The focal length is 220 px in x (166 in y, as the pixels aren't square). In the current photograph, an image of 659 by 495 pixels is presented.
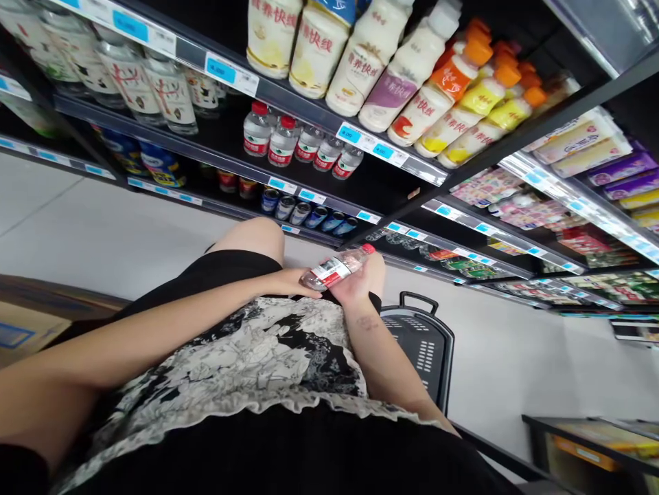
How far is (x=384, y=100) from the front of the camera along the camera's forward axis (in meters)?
0.358

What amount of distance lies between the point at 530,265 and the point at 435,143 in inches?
41.97

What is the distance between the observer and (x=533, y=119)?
31.9 centimetres

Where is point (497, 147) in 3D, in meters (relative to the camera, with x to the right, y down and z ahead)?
(0.326, -0.255, 0.377)

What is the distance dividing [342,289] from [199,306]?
0.248m

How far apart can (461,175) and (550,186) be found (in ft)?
0.637

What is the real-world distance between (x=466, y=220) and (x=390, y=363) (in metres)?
0.553

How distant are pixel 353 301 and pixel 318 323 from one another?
0.094 m

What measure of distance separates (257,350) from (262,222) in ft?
1.258

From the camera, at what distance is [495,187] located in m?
0.531

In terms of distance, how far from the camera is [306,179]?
44.34 inches

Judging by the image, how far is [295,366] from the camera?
0.856 ft

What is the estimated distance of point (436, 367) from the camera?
2.393ft

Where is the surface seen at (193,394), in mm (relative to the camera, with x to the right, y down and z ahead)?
(-126, 183, 229)

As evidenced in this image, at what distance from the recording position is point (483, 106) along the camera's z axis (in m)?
0.324

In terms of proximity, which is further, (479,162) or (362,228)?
(362,228)

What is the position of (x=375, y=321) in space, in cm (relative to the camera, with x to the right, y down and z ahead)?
(8.5, 18.0, 39.3)

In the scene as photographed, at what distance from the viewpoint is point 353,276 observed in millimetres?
475

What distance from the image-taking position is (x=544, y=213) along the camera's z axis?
1.880 ft
